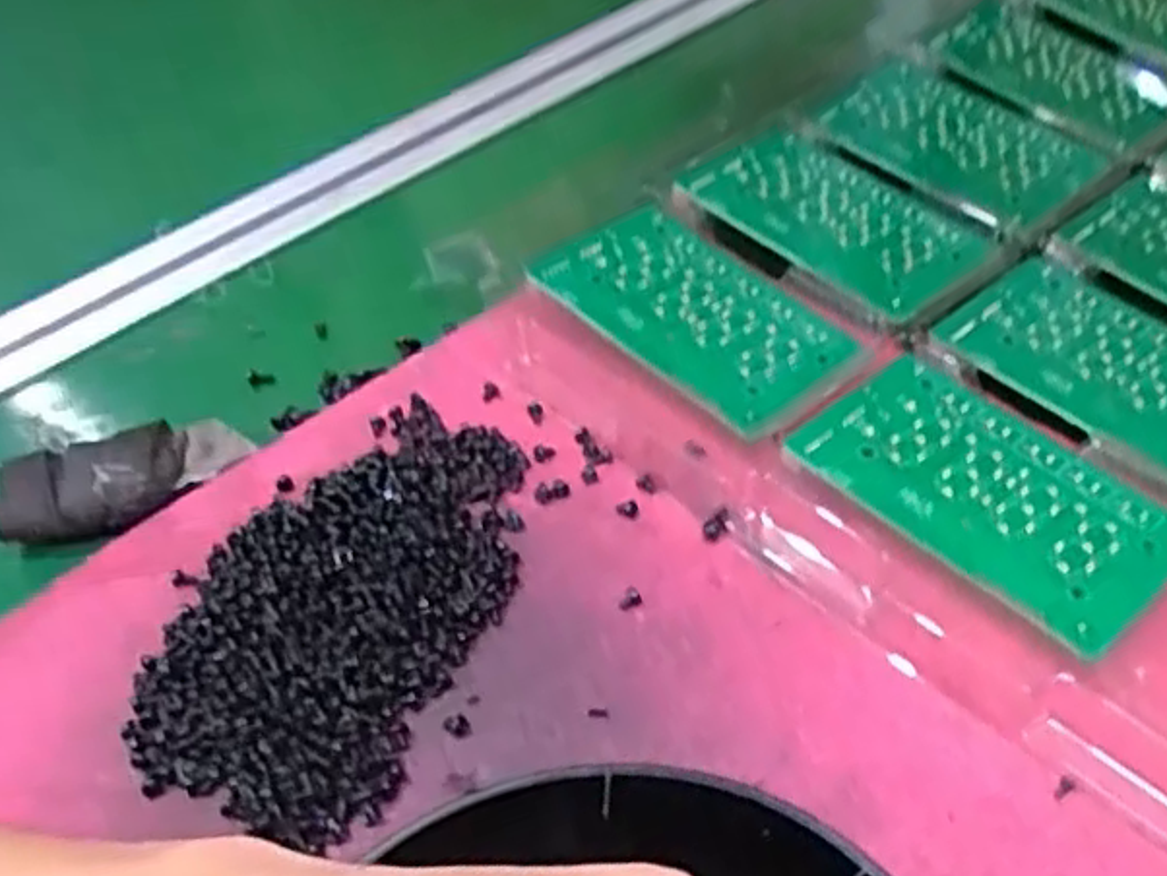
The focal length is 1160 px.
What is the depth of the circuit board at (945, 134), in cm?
44.6
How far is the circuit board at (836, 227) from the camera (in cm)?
41.3
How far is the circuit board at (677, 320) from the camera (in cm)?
37.6
